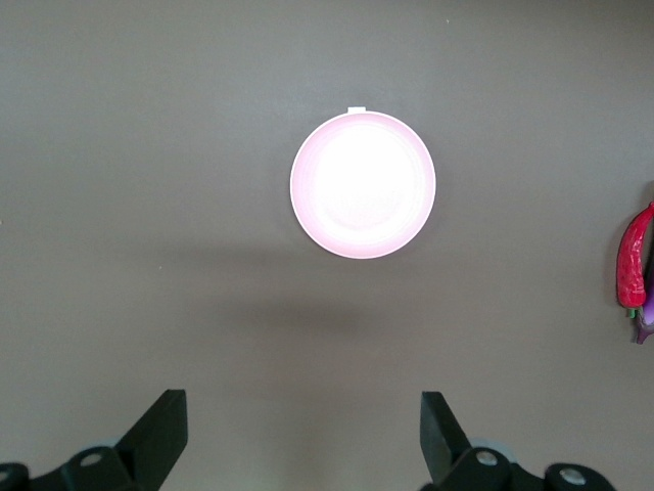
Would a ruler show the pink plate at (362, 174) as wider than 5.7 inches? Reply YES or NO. YES
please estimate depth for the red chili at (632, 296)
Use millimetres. 591 millimetres
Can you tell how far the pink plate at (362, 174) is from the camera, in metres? 0.550 metres
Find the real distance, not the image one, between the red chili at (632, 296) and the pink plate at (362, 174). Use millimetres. 448 millimetres
